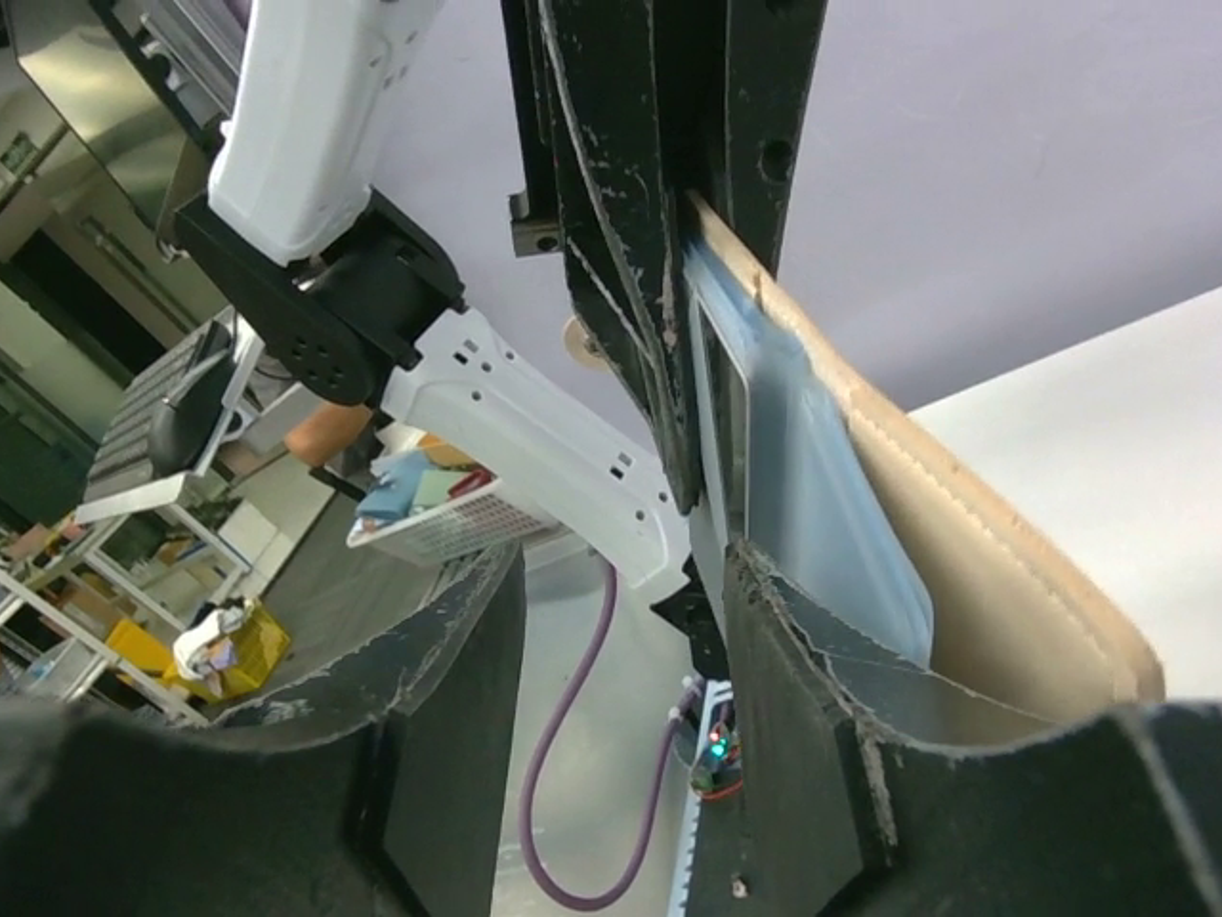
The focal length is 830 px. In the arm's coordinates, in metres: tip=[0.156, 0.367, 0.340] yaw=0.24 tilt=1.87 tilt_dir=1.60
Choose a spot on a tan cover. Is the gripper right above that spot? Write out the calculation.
Tan cover: pixel (1037, 640)
Going straight down, the gripper lands: below the picture
Offset right in the picture: about 0.054 m
Offset up in the picture: about -0.046 m (as if seen from straight overhead; perspective puts the point's pixel above the landing spot)
Picture right, in the arm's axes = (cos(yaw), sin(yaw)) = (cos(0.24), sin(0.24)) = (0.971, 0.238)
Picture up, in the arm's axes = (-sin(yaw), cos(yaw)) = (-0.238, 0.971)
Move = offset right * picture right + offset up * picture up = 0.054 * (0.971, 0.238) + (-0.046) * (-0.238, 0.971) = (0.063, -0.032) m
Target = tip + move = (0.156, 0.367) + (0.063, -0.032) = (0.219, 0.335) m
Length of the move = sqrt(0.063^2 + (-0.032)^2) = 0.071 m
Lined up (within 0.02 m)? 0.071 >= 0.02, so no
